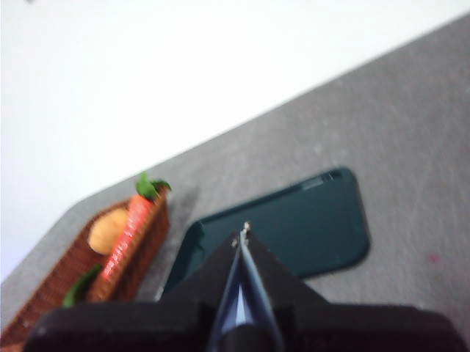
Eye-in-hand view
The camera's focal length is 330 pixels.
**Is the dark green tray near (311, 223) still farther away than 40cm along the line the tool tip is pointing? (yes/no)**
No.

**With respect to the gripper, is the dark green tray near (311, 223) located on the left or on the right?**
Right.

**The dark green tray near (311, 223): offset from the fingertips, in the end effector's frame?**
Right: 8.3cm, down: 12.4cm, forward: 24.2cm.

